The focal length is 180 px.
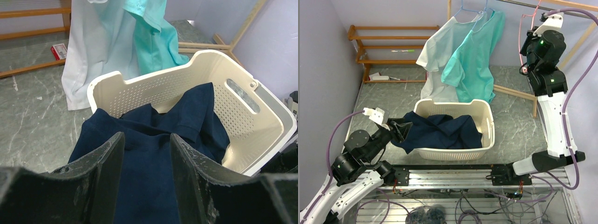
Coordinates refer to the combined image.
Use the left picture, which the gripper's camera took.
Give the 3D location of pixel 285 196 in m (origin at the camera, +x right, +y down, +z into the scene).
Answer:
(0.024, 0.014, 0.031)

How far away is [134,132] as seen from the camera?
0.258m

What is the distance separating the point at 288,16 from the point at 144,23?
596 millimetres

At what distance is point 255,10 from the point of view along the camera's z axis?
0.688 m

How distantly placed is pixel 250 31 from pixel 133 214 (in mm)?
846

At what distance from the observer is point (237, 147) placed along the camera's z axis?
0.496 m

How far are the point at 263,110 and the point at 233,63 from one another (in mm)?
132

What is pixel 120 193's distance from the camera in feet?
0.688

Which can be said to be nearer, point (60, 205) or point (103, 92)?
point (60, 205)

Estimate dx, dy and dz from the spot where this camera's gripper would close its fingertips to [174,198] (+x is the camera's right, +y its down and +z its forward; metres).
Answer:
(0.031, 0.087, 0.078)

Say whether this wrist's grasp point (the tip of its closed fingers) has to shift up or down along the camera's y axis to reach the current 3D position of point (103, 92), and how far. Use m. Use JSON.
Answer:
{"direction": "up", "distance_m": 0.059}

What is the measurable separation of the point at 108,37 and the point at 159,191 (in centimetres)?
46.8

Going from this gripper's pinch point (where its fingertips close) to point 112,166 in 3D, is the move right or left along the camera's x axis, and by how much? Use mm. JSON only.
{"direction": "left", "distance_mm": 23}

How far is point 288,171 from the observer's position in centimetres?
50.4

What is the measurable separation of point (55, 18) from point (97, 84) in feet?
1.571

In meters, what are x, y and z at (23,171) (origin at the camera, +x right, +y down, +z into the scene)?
(-0.027, 0.012, 0.038)

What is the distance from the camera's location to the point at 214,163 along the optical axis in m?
0.085

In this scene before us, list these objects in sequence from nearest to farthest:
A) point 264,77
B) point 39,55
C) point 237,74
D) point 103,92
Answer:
point 103,92, point 237,74, point 39,55, point 264,77

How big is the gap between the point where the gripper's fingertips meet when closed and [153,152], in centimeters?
12.1

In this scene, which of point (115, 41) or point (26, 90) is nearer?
point (26, 90)

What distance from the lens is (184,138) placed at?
1.154ft

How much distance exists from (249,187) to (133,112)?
36.1 centimetres

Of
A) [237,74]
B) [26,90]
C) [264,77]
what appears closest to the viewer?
[237,74]

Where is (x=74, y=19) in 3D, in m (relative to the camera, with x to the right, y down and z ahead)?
(-0.167, -0.211, 0.407)

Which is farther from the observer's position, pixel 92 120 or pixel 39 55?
pixel 39 55

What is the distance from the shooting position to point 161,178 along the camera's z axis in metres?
0.245

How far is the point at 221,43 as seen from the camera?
0.867m
